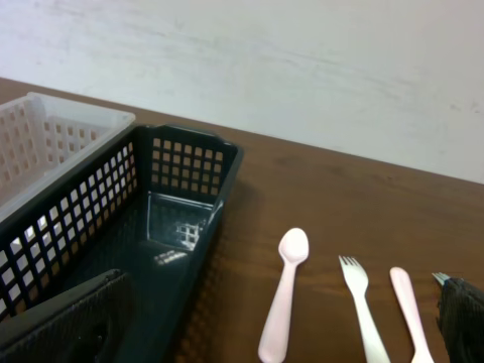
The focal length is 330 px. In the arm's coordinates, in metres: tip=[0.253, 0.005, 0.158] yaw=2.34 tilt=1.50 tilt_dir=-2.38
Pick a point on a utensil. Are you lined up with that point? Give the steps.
Utensil: at (401, 282)
Going straight down, the gripper lands: below the image
Offset right in the image ≈ 0.150 m
Offset up in the image ≈ 0.187 m
Image right, in the arm's axes = (cos(yaw), sin(yaw)) = (cos(2.34), sin(2.34)) = (-0.696, 0.718)
Image up, in the arm's axes = (-sin(yaw), cos(yaw)) = (-0.718, -0.696)
Move = offset right * image right + offset up * image up = 0.150 * (-0.696, 0.718) + 0.187 * (-0.718, -0.696) = (-0.239, -0.022) m
New position = tip + move = (0.253, 0.005) + (-0.239, -0.022) = (0.014, -0.017) m
Length of the move = sqrt((-0.239)^2 + (-0.022)^2) = 0.240 m
Lined up (within 0.02 m)? 0.240 >= 0.02, so no
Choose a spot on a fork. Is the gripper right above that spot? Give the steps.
Fork: at (357, 280)
Going straight down, the gripper lands: below the image
Offset right in the image ≈ 0.102 m
Offset up in the image ≈ 0.183 m
Image right, in the arm's axes = (cos(yaw), sin(yaw)) = (cos(2.34), sin(2.34)) = (-0.696, 0.718)
Image up, in the arm's axes = (-sin(yaw), cos(yaw)) = (-0.718, -0.696)
Move = offset right * image right + offset up * image up = 0.102 * (-0.696, 0.718) + 0.183 * (-0.718, -0.696) = (-0.202, -0.054) m
New position = tip + move = (0.253, 0.005) + (-0.202, -0.054) = (0.051, -0.049) m
Length of the move = sqrt((-0.202)^2 + (-0.054)^2) = 0.209 m
Lined up (within 0.02 m)? 0.209 >= 0.02, so no
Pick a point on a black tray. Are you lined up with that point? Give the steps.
Black tray: at (126, 216)
Going straight down, the gripper lands: below the image
Offset right in the image ≈ -0.150 m
Offset up in the image ≈ 0.220 m
Image right, in the arm's axes = (cos(yaw), sin(yaw)) = (cos(2.34), sin(2.34)) = (-0.696, 0.718)
Image up, in the arm's axes = (-sin(yaw), cos(yaw)) = (-0.718, -0.696)
Move = offset right * image right + offset up * image up = -0.150 * (-0.696, 0.718) + 0.220 * (-0.718, -0.696) = (-0.054, -0.261) m
New position = tip + move = (0.253, 0.005) + (-0.054, -0.261) = (0.199, -0.256) m
Length of the move = sqrt((-0.054)^2 + (-0.261)^2) = 0.267 m
Lined up (within 0.02 m)? 0.267 >= 0.02, so no
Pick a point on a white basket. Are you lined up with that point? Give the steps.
White basket: at (31, 136)
Going straight down, the gripper lands: below the image
Offset right in the image ≈ -0.265 m
Offset up in the image ≈ 0.264 m
Image right, in the arm's axes = (cos(yaw), sin(yaw)) = (cos(2.34), sin(2.34)) = (-0.696, 0.718)
Image up, in the arm's axes = (-sin(yaw), cos(yaw)) = (-0.718, -0.696)
Move = offset right * image right + offset up * image up = -0.265 * (-0.696, 0.718) + 0.264 * (-0.718, -0.696) = (-0.005, -0.374) m
New position = tip + move = (0.253, 0.005) + (-0.005, -0.374) = (0.248, -0.369) m
Length of the move = sqrt((-0.005)^2 + (-0.374)^2) = 0.374 m
Lined up (within 0.02 m)? 0.374 >= 0.02, so no
